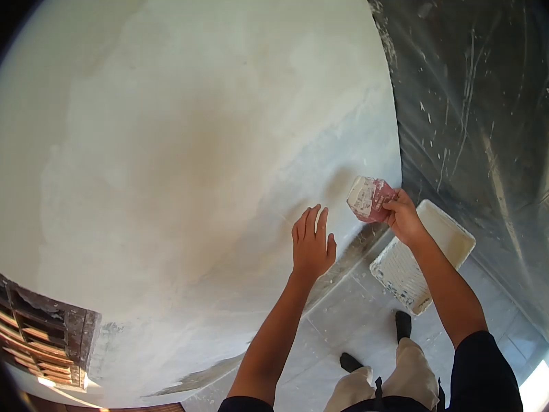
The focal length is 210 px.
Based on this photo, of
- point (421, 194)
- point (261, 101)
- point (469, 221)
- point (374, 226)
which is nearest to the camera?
point (261, 101)

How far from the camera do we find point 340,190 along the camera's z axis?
22.59 inches

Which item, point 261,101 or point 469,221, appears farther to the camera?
point 469,221

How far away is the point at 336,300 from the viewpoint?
1164 millimetres

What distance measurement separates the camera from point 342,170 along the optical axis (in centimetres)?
51.9

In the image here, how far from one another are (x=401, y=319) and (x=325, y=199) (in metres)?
0.917

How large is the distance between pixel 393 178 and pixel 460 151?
35.4 cm

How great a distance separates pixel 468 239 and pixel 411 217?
529 millimetres

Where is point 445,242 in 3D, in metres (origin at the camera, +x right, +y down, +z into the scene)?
(0.667, 0.141, 0.615)

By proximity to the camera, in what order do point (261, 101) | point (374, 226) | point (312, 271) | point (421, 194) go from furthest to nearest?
1. point (374, 226)
2. point (421, 194)
3. point (312, 271)
4. point (261, 101)

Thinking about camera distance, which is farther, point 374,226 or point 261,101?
point 374,226

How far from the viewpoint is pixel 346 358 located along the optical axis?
962 mm

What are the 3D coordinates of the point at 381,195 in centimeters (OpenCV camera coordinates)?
(23.0, -2.5, 41.4)

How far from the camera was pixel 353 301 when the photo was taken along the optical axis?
43.74 inches

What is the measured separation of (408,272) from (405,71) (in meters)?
0.665

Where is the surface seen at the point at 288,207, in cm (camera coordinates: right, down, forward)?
(3.2, 0.2, 48.1)

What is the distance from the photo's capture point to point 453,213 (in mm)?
617

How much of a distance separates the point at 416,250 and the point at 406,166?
501 millimetres

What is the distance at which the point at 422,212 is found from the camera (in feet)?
2.185

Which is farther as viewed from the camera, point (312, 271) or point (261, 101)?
point (312, 271)

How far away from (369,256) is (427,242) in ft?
3.134

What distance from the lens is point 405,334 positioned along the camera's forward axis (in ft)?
2.747

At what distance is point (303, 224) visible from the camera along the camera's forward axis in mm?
438
